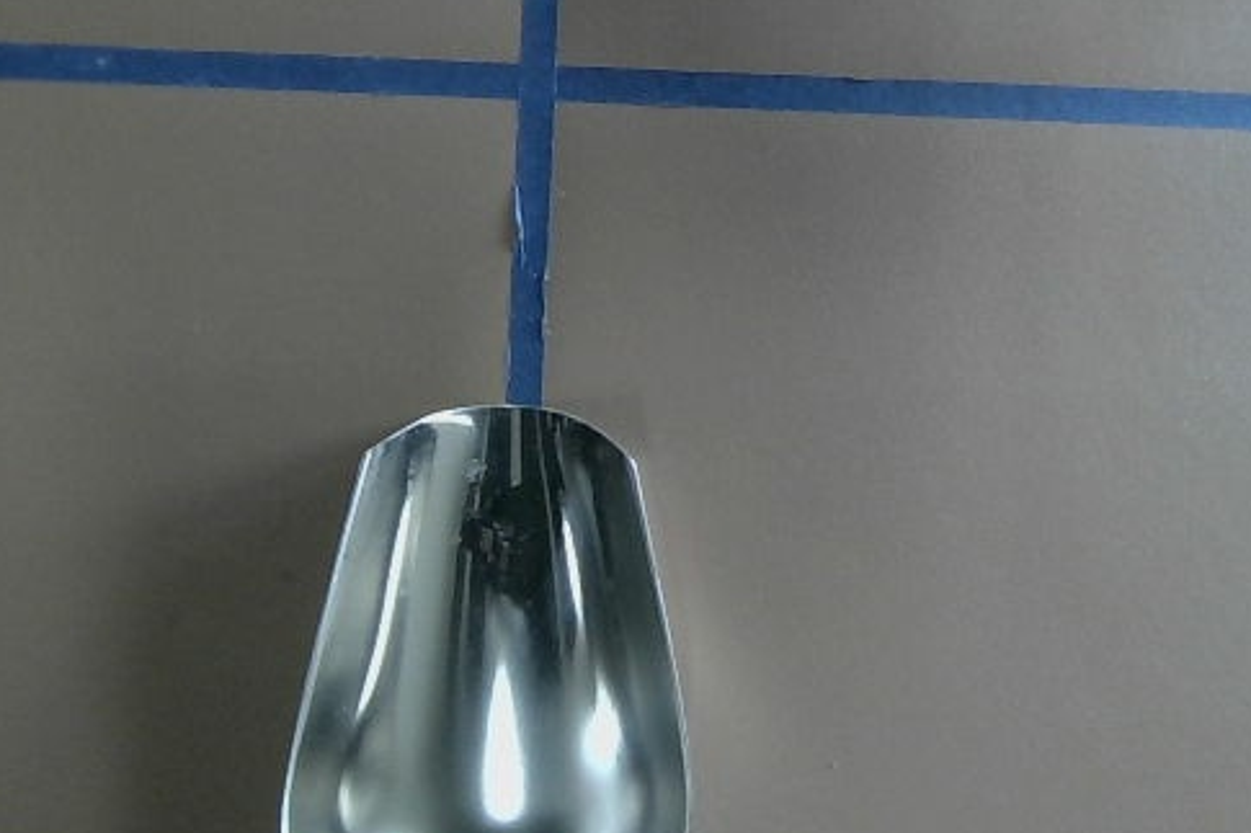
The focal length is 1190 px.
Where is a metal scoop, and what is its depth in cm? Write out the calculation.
Position in the image: (486, 803)
Opposite edges: (303, 700), (677, 700)
Span in the image = 677 - 303 = 374 px
Real span ~ 9.3 cm
Depth = focal length * real span / span in the image = 1190 * 9.3 / 374 = 29.6 cm
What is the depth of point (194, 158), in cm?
32.5
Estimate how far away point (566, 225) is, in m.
0.329
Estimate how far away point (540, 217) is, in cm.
32.8
